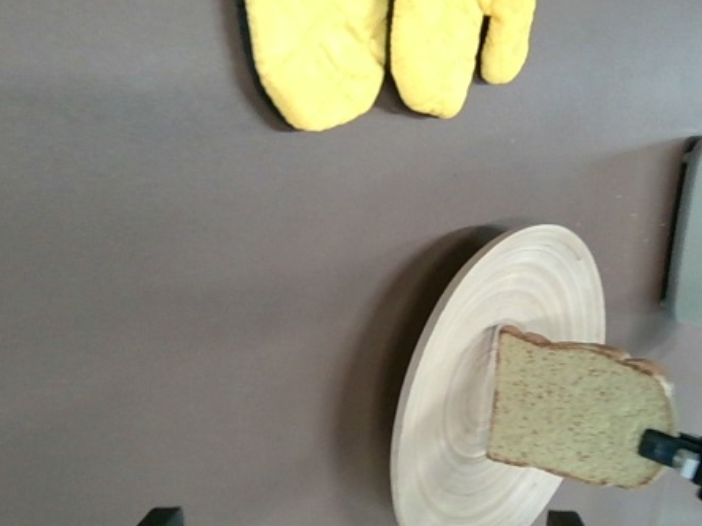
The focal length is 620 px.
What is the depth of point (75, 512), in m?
0.306
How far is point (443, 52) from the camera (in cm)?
38.6
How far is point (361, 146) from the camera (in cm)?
39.1
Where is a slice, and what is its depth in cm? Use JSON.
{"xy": [576, 403], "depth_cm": 48.9}
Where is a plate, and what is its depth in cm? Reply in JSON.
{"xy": [464, 506], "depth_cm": 52.6}
